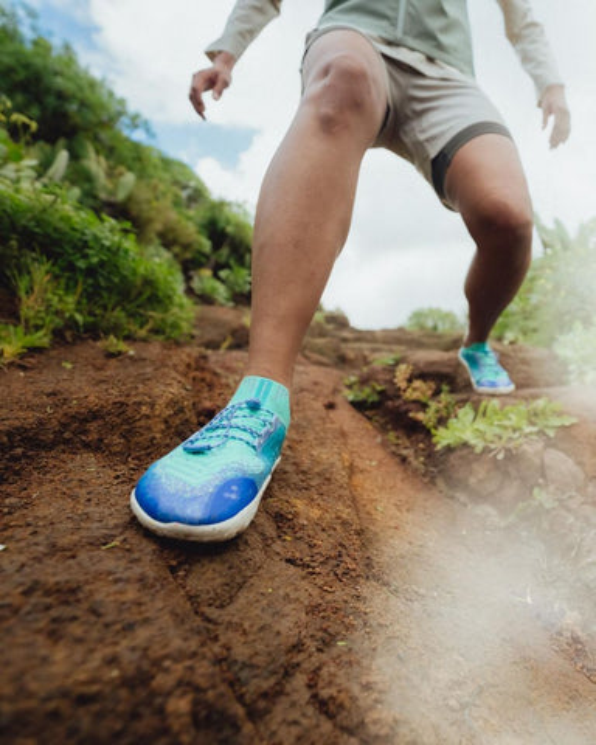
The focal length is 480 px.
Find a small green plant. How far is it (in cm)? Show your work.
Pixel: (500, 426)
Opposite edges: (433, 436), (571, 416)
Size in the image = √((571 − 433)² + (436 − 416)²) = 139 px
True size ≈ 24.1 cm
Depth = focal length × true size / size in the image = 480 × 24.1 / 139 = 83.2 cm
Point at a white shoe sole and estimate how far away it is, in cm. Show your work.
Pixel: (204, 530)
Opposite edges: (143, 526), (255, 514)
Size in the image = √((255 − 143)² + (526 − 514)²) = 113 px
True size ≈ 10.0 cm
Depth = focal length × true size / size in the image = 480 × 10.0 / 113 = 42.5 cm
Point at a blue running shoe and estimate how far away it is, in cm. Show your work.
Pixel: (218, 469)
Opposite edges: (159, 534), (287, 391)
Size in the image = √((287 − 159)² + (534 − 391)²) = 192 px
True size ≈ 18.7 cm
Depth = focal length × true size / size in the image = 480 × 18.7 / 192 = 46.8 cm
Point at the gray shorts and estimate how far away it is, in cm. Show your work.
Pixel: (430, 115)
Opposite edges: (318, 28), (464, 143)
Size in the image = √((464 − 318)² + (143 − 28)²) = 186 px
True size ≈ 28.9 cm
Depth = focal length × true size / size in the image = 480 × 28.9 / 186 = 74.6 cm
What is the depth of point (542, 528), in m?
0.675
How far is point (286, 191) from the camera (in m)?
0.596
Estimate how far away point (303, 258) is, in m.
0.583
